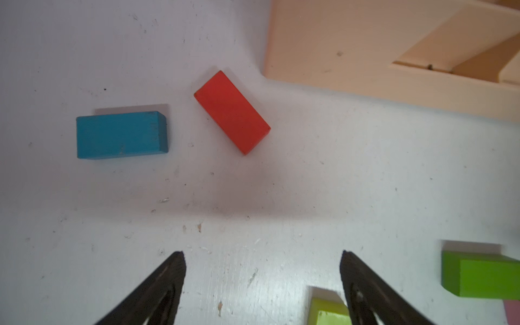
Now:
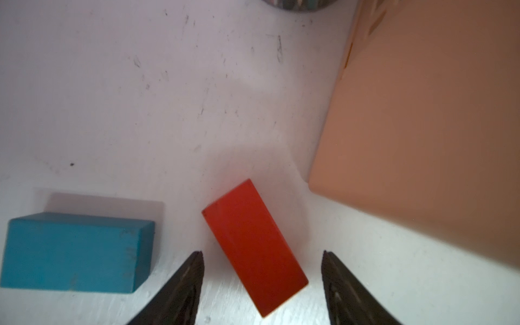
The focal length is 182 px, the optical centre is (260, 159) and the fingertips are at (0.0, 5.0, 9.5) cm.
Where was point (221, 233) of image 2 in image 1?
[208, 103]
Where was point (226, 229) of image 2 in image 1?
[210, 101]
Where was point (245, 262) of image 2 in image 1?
[225, 119]
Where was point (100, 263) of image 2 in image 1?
[136, 134]
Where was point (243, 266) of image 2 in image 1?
[224, 121]
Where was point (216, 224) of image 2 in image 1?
[204, 99]
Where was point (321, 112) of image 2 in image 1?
[266, 27]
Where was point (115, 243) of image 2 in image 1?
[143, 121]
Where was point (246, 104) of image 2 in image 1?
[213, 31]
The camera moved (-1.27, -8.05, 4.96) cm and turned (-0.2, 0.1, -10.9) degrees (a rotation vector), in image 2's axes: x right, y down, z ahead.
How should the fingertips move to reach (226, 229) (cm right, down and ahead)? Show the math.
In image 1: (210, 101)
Lens distortion: small
Corrected for the turn = (210, 101) rotated by (0.2, -0.1, 10.9) degrees = (222, 92)
Disparity in y = 92 - 229 = -137 px
Pixels from centre = 92 - 159 = -67 px
Depth = (focal length · move down - pixels from centre · move ahead) / disparity = (182 · (-8.05) - (-67) · 4.96) / (-137) = (-1465.1 - (-332.32)) / (-137) = -1132.78 / (-137) = 8.3 cm
Right of the camera ≈ -1.6 cm
Down from the camera ≈ 3.0 cm
Offset = (right, down, depth) - fingertips = (-1.6, 3.0, 8.3) - (0.0, 5.0, 9.5) = (-1.6, -2.0, -1.2) cm
Would the fingertips close on that exact spot? no
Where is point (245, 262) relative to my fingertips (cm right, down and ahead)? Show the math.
In image 1: (225, 119)
Lens distortion: small
Corrected for the turn = (225, 119) rotated by (0.2, -0.1, 10.9) degrees = (233, 112)
Disparity in y = 112 - 262 = -150 px
Pixels from centre = 112 - 159 = -47 px
Depth = (focal length · move down - pixels from centre · move ahead) / disparity = (182 · (-8.05) - (-47) · 4.96) / (-150) = (-1465.1 - (-233.12)) / (-150) = -1231.98 / (-150) = 8.2 cm
Right of the camera ≈ -0.7 cm
Down from the camera ≈ 4.4 cm
Offset = (right, down, depth) - fingertips = (-0.7, 4.4, 8.2) - (0.0, 5.0, 9.5) = (-0.7, -0.6, -1.3) cm
Would the fingertips close on that exact spot? maybe
